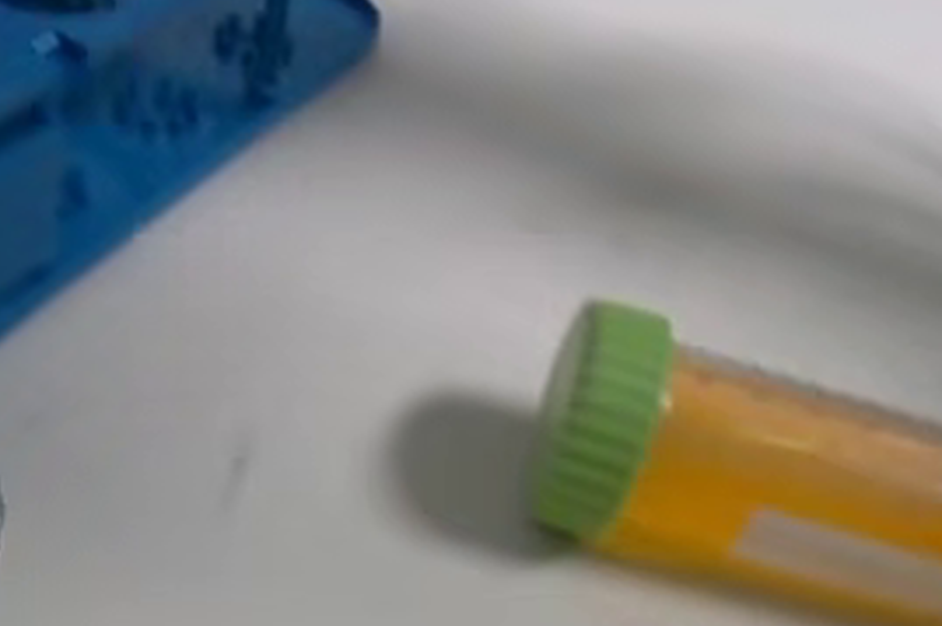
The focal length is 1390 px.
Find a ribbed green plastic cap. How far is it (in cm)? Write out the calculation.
Position in the image: (611, 375)
Edge pixels: (567, 531), (632, 306)
Size in the image = √((632 − 567)² + (531 − 306)²) = 234 px
Physical size ≈ 3.4 cm
Depth = focal length × physical size / size in the image = 1390 × 3.4 / 234 = 20.2 cm
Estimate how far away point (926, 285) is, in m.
0.275
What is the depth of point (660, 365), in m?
0.193
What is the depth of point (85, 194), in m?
0.235
